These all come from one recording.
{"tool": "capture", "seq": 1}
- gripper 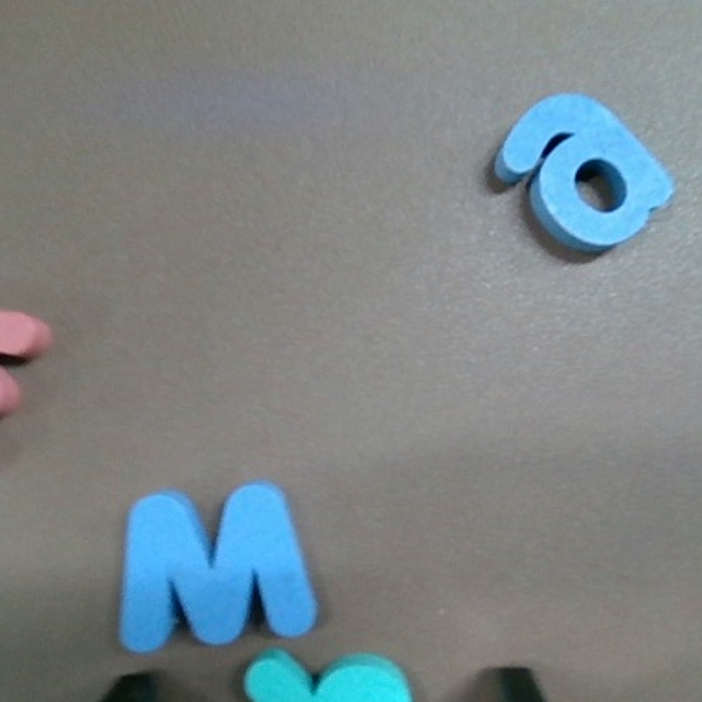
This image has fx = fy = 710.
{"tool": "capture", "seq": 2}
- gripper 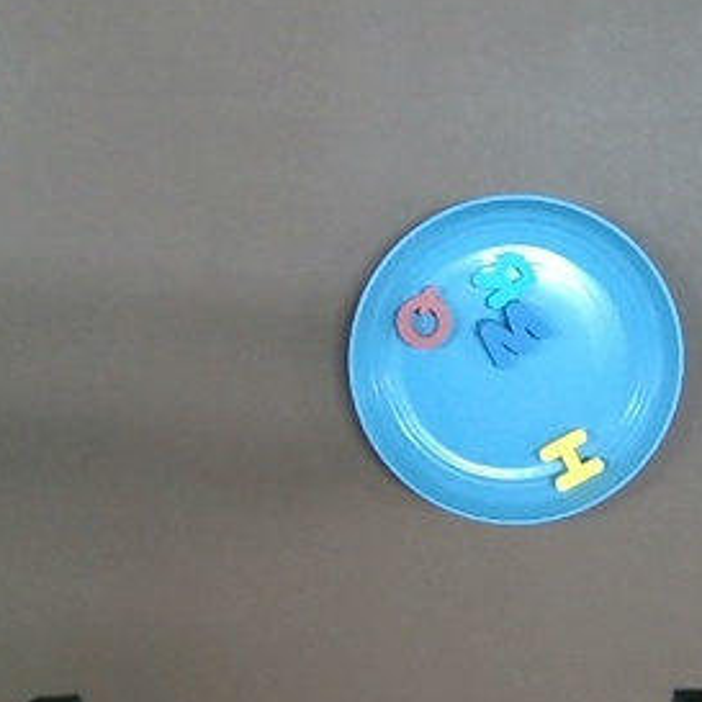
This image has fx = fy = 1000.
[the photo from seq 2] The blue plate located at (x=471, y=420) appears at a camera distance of 23.9 inches.
